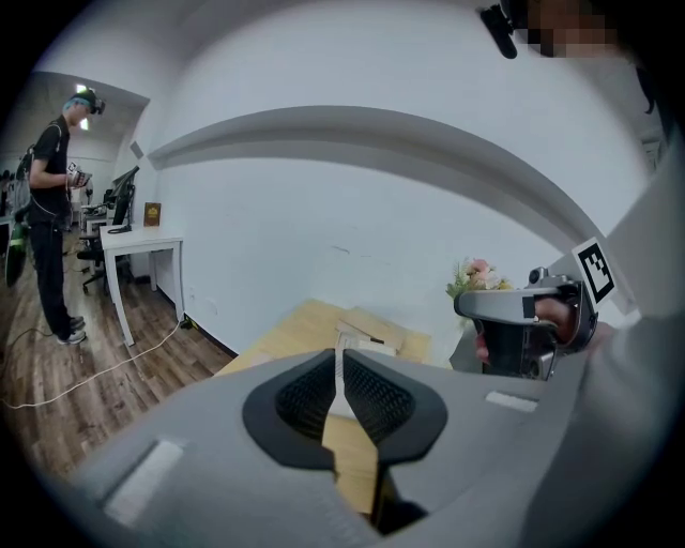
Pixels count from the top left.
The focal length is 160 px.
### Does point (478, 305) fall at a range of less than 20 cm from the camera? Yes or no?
Yes

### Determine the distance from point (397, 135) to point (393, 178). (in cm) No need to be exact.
18 cm

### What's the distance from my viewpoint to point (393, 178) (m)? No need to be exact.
0.57 m

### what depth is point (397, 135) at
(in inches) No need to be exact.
20 in

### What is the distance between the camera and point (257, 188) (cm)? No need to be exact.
72 cm

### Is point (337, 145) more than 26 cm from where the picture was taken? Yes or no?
Yes

